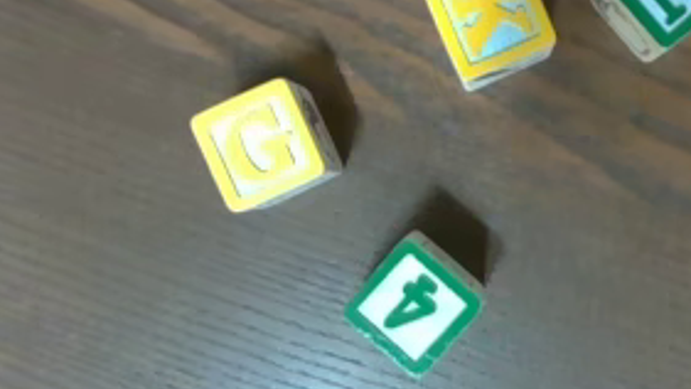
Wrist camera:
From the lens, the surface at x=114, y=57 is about 27.6 cm away.
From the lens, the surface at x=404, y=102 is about 25.9 cm away.
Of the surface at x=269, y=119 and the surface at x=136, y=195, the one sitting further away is the surface at x=136, y=195.
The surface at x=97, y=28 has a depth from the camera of 27.7 cm.
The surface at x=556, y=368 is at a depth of 25.3 cm.
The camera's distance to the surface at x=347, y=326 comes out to 26.5 cm.
